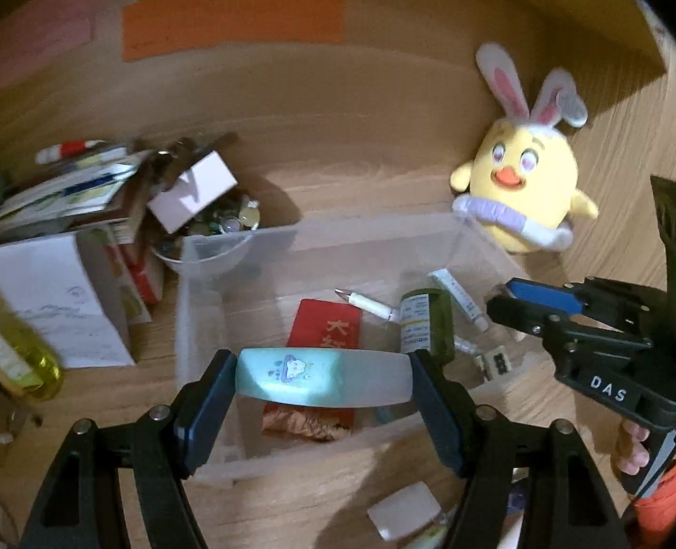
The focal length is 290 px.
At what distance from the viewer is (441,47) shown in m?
0.25

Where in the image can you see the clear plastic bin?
(210, 257)

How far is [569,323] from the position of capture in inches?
4.56

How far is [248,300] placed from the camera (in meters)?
0.25

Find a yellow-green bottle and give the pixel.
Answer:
[1,343]

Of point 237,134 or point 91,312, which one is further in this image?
point 237,134

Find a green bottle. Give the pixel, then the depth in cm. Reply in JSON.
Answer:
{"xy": [426, 321], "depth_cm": 19.5}

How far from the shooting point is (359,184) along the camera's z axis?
1.160ft

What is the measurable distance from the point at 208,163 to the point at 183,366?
15.7 centimetres

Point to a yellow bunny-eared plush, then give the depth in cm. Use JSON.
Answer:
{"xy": [523, 191], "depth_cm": 28.0}

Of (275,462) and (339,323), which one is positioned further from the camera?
(339,323)

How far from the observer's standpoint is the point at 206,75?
20.1 cm

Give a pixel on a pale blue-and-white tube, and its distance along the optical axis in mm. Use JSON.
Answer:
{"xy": [322, 378], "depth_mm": 103}

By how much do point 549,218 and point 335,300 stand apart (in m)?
0.27

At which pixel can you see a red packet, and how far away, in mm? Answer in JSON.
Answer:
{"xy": [329, 326], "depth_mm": 235}

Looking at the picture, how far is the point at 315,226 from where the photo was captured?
0.22 metres

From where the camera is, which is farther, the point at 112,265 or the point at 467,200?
the point at 467,200

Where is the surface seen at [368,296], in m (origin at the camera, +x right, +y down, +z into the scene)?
(0.028, 0.020, 0.272)

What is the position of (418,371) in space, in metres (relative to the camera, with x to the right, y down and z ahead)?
(0.030, 0.036, 0.102)

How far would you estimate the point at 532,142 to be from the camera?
0.26 metres

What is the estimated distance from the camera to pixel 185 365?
126 mm

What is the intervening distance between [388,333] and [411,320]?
53 mm

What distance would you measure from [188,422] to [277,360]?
0.05 metres
